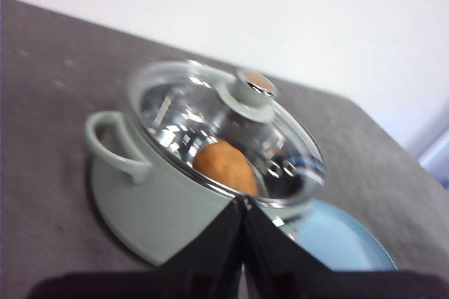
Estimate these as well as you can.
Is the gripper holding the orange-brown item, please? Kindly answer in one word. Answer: No
Could you work out how far sideways the hand must move to line up with the spot at (184, 176)? Answer: Left by 4.7 cm.
My fingers vs the orange-brown potato at (224, 167): how far apart, left to right? Answer: Left by 2.0 cm.
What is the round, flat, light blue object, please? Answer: A plate
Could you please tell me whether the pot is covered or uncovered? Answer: The pot is covered with a glass lid.
